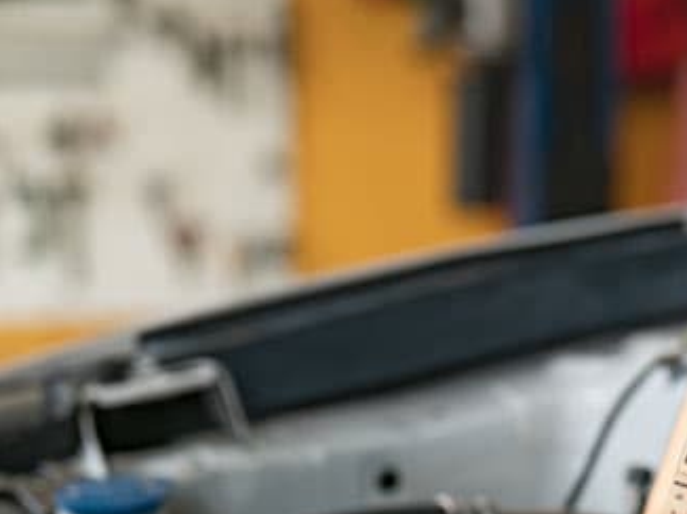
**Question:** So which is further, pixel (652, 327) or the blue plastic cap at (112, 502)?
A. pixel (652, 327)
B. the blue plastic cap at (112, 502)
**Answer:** A.

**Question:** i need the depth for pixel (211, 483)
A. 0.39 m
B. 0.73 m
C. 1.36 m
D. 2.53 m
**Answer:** C.

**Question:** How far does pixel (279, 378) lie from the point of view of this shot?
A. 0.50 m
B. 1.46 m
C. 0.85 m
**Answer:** B.

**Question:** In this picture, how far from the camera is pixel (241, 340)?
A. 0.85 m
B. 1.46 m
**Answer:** B.

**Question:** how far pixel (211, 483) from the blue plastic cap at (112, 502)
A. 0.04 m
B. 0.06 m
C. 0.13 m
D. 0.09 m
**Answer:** D.

